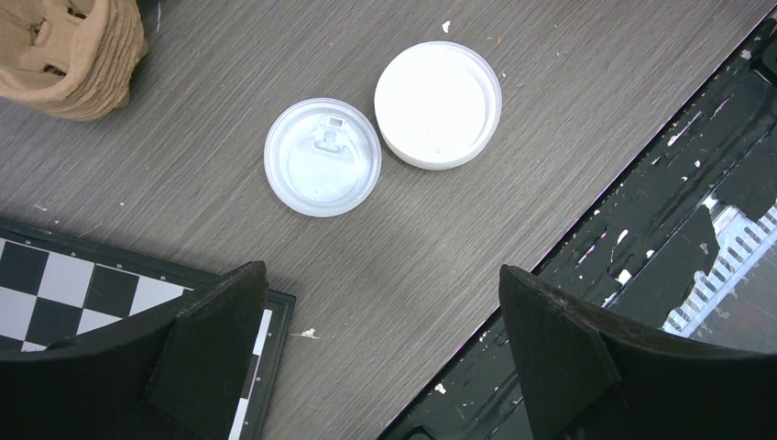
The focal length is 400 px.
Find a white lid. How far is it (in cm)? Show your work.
Pixel: (322, 146)
Edge pixels: (322, 98), (322, 216)
Span in pixels = 216 − 98 = 118 px
Actual span ≈ 9.2 cm
Distance = focal length × actual span ÷ span in pixels = 400 × 9.2 ÷ 118 = 31.2 cm
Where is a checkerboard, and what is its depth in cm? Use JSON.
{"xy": [69, 293], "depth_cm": 30.3}
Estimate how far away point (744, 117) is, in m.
0.330
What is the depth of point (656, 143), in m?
0.331
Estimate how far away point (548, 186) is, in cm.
32.9
